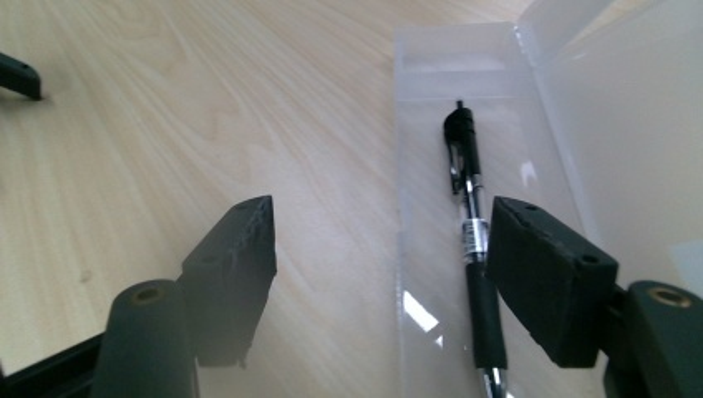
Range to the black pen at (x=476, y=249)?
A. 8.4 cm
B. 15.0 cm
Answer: B. 15.0 cm
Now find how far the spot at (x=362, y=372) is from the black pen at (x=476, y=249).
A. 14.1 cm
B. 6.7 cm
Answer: B. 6.7 cm
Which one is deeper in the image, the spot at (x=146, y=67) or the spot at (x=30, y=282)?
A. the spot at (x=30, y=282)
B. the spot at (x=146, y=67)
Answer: B. the spot at (x=146, y=67)
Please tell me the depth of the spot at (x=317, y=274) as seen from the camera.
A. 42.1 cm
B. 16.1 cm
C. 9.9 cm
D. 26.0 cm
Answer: B. 16.1 cm
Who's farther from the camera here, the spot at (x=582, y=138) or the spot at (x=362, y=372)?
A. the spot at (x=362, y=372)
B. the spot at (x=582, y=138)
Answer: B. the spot at (x=582, y=138)
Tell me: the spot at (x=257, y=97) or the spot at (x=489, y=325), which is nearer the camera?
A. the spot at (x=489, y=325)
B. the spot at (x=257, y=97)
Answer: A. the spot at (x=489, y=325)
